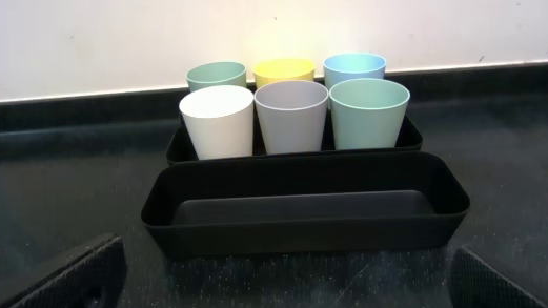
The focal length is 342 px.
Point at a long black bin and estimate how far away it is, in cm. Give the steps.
Position in the image: (297, 230)
Edges: (143, 209), (467, 198)
Apparent span = √((467 − 143)² + (209 − 198)²) = 324 px
Real span ≈ 26.1 cm
Depth = focal length × real span / apparent span = 342 × 26.1 / 324 = 27.6 cm
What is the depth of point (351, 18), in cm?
43.2
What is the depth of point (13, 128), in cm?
51.7
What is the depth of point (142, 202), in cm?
35.9
